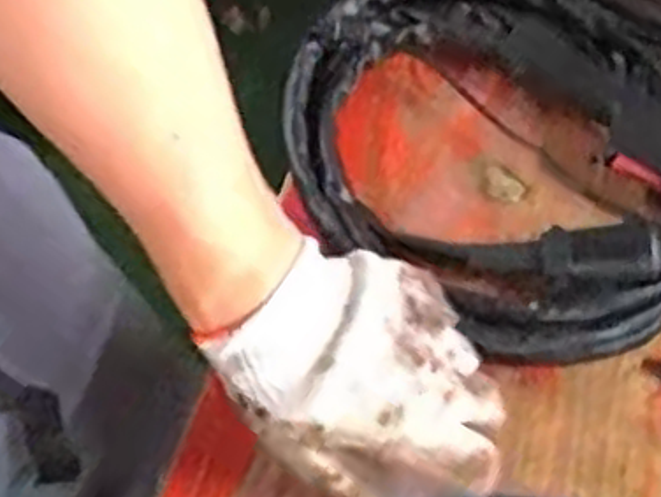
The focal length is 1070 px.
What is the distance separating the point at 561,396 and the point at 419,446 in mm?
149

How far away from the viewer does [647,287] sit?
58.0 centimetres

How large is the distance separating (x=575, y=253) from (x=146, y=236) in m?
0.255

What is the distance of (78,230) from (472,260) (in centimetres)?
22.8

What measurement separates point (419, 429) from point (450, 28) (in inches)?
11.76

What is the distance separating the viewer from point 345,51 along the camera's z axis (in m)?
0.667

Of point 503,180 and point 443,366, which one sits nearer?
point 443,366

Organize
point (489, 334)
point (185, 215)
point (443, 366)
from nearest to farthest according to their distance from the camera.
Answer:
point (185, 215) → point (443, 366) → point (489, 334)

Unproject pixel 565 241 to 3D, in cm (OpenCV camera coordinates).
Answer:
(13.3, -0.4, 60.2)

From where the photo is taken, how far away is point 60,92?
0.421 meters

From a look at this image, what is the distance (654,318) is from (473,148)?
0.151m

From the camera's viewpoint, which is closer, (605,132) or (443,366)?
(443,366)

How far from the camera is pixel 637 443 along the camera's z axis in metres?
0.588

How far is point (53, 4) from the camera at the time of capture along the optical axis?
39.5 cm

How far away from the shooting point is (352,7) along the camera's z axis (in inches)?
26.51

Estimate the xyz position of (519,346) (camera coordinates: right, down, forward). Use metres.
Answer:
(0.104, 0.054, 0.585)

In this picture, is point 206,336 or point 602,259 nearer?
point 206,336

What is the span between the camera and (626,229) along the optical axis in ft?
1.955

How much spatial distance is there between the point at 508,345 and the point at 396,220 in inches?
4.54

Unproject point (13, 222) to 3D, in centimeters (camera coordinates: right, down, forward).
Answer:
(-16.7, -1.4, 58.0)

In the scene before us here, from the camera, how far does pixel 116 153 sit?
43.5 cm

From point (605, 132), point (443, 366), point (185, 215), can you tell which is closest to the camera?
point (185, 215)

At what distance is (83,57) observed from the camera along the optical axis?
409mm
